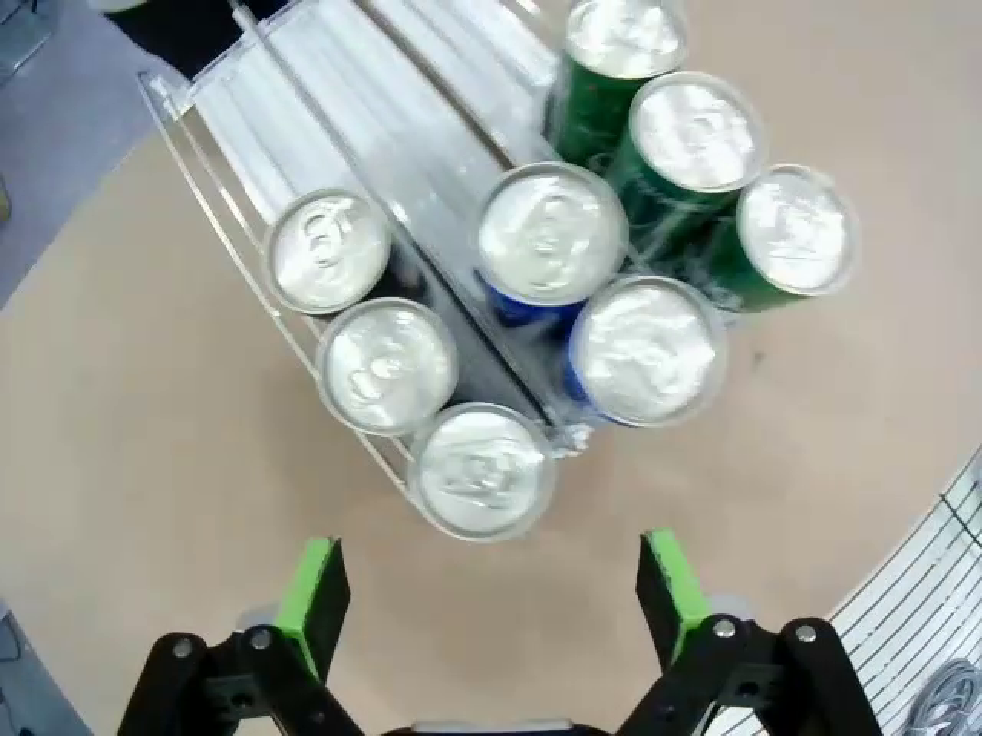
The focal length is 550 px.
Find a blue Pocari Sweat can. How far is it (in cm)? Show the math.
Pixel: (646, 353)
Endpoints: (624, 423), (672, 279)
Span in pixels = √((672 - 624)² + (423 - 279)²) = 152 px
Actual span ≈ 5.2 cm
Depth = focal length × actual span / span in pixels = 550 × 5.2 / 152 = 18.8 cm
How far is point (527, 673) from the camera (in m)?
0.320
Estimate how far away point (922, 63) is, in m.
0.317
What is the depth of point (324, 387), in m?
0.202
